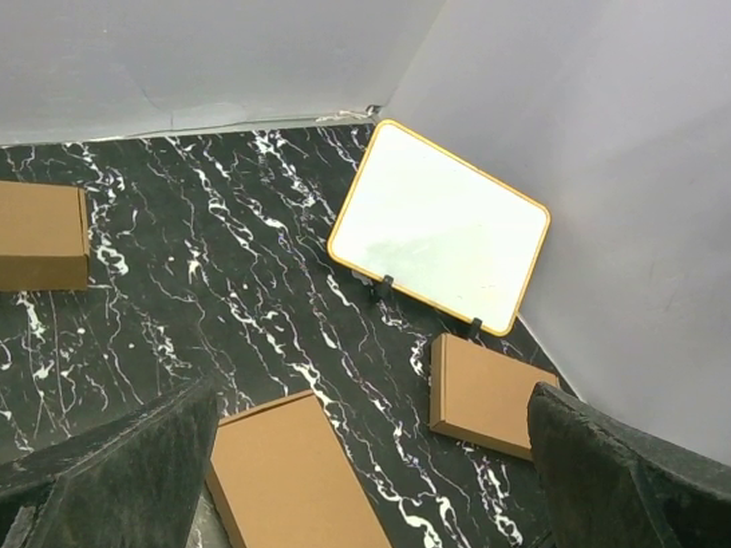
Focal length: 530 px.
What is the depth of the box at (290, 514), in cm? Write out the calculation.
Actual size ≈ 13.4 cm
Endpoints: (232, 543), (358, 481)
Size in pixels = √((358 − 232)² + (543 − 481)²) = 140 px
Distance = focal length × actual size ÷ size in pixels = 530 × 13.4 ÷ 140 = 50.7 cm
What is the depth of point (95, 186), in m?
0.619
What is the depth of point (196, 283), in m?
0.613
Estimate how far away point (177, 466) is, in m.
0.119
